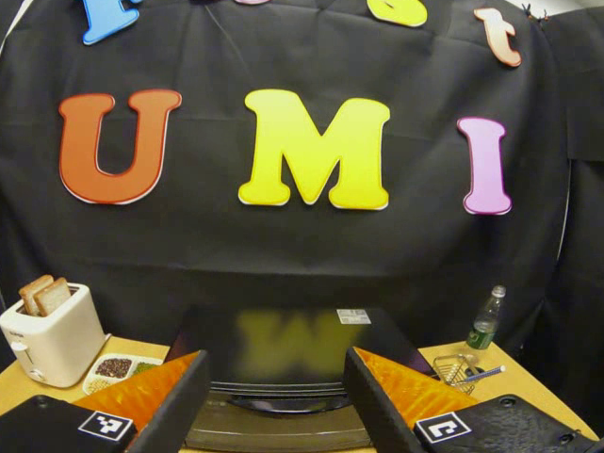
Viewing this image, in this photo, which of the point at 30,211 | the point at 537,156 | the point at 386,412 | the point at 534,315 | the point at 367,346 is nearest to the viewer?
the point at 386,412

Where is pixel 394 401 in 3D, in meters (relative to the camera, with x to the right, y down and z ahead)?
(0.034, 0.071, 0.088)

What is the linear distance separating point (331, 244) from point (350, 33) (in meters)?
0.59

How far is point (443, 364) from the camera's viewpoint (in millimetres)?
498

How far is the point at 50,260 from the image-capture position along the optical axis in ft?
1.76

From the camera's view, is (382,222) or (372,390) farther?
(382,222)

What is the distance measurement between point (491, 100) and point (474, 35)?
0.800ft

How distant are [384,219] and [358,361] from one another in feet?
1.93

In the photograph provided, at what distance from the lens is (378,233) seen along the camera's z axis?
0.69 meters

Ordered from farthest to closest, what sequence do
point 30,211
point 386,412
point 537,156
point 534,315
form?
1. point 534,315
2. point 537,156
3. point 30,211
4. point 386,412

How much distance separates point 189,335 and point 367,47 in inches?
29.89

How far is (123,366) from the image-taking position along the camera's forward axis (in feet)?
1.47

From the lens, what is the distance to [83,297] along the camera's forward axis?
451 mm

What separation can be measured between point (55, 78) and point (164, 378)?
0.83 meters

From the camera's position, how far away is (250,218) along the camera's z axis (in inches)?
25.49

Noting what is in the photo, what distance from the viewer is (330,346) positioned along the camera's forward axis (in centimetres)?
36.5

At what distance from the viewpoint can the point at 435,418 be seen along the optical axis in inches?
2.62

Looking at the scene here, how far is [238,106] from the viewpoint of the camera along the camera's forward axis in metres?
0.60

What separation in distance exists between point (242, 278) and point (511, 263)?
749 millimetres

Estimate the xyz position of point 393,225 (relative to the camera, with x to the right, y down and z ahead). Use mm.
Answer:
(216, -2, 687)

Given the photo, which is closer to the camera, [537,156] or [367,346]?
[367,346]

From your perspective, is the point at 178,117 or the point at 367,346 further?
the point at 178,117

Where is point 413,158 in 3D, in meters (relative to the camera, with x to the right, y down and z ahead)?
(0.266, -0.182, 0.667)
